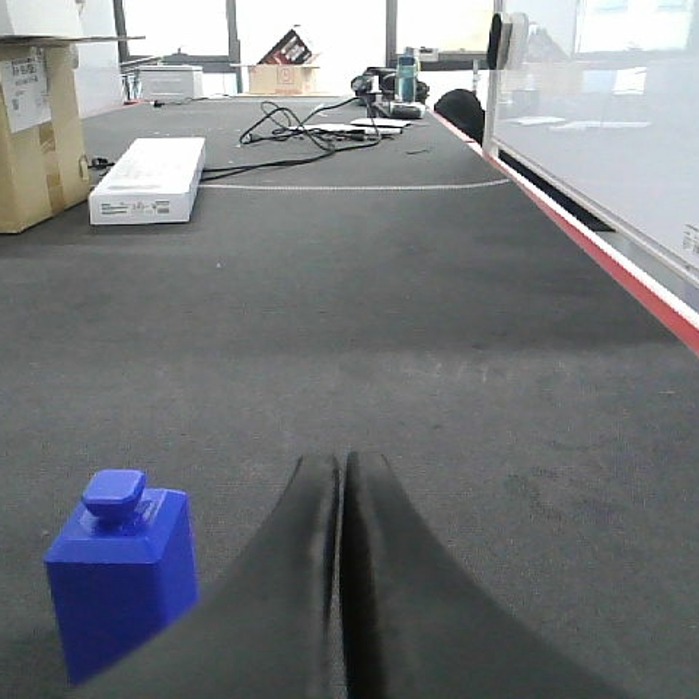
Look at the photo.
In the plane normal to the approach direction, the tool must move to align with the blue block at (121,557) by 0.08 metres left and 0.11 metres down.
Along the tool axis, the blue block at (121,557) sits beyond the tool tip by 0.12 metres.
